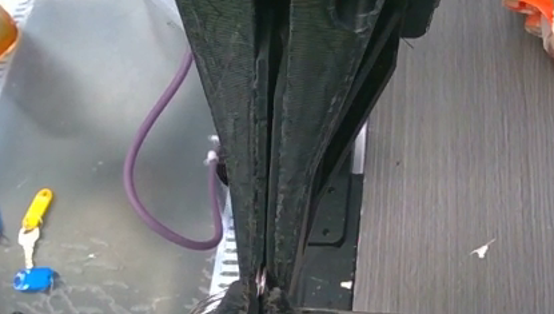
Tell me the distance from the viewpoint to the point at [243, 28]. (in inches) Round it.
5 inches
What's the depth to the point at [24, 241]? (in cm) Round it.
60 centimeters
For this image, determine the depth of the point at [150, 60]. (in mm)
672 millimeters
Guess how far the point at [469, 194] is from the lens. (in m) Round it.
0.48 meters
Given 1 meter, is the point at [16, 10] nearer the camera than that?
yes
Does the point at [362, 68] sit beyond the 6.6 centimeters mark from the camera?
yes
